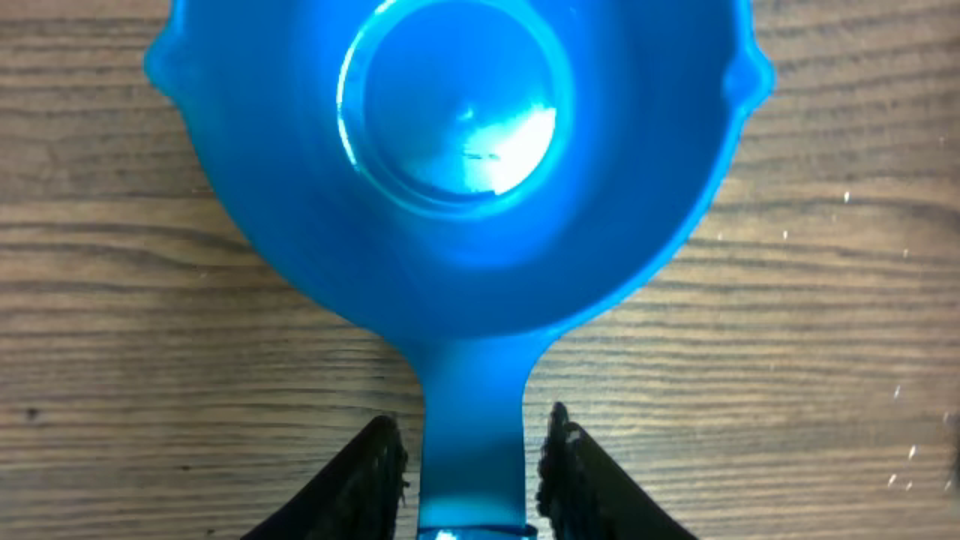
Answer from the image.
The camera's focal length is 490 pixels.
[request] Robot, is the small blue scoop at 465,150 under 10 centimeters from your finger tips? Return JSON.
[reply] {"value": true}
